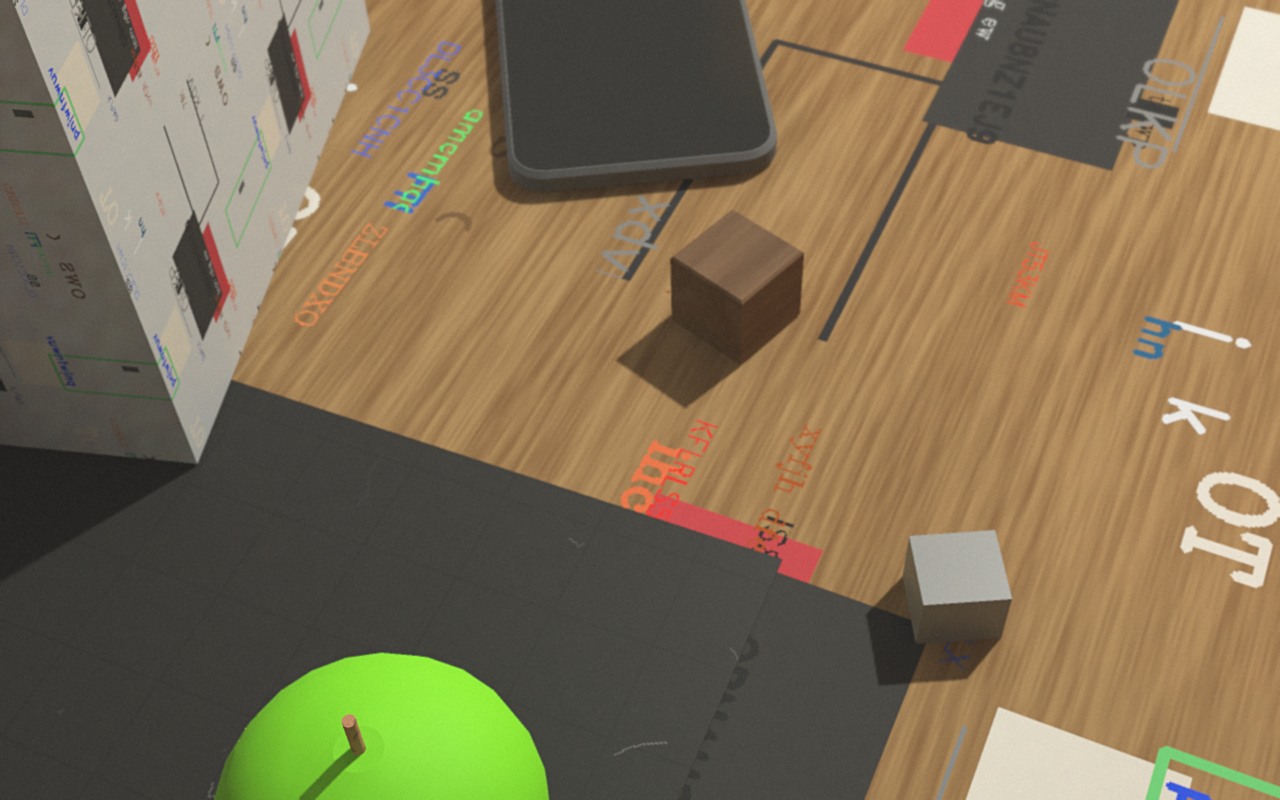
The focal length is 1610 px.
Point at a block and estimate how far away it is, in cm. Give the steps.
Position in the image: (956, 587)
Edges: (953, 533), (961, 640)
Span in the image = sqrt((961 - 953)^2 + (640 - 533)^2) = 107 px
Real span: about 2.4 cm
Depth = focal length * real span / span in the image = 1610 * 2.4 / 107 = 36.1 cm
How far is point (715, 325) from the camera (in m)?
0.41
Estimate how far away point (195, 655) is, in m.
0.36
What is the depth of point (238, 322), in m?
0.41
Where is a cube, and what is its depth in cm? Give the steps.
Position in the image: (736, 286)
Edges: (700, 338), (770, 232)
Span in the image = sqrt((770 - 700)^2 + (338 - 232)^2) = 127 px
Real span: about 3.2 cm
Depth = focal length * real span / span in the image = 1610 * 3.2 / 127 = 40.6 cm
